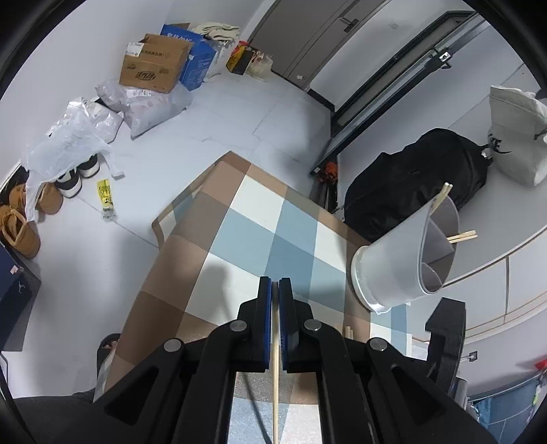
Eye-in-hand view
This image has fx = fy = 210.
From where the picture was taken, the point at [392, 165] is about 518 mm away.
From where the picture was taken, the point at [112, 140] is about 576 mm away.
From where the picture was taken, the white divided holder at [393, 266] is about 231 mm away.
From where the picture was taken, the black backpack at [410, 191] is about 415 mm away.
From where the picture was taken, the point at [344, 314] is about 258 mm away.
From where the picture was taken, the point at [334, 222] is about 334 mm away.
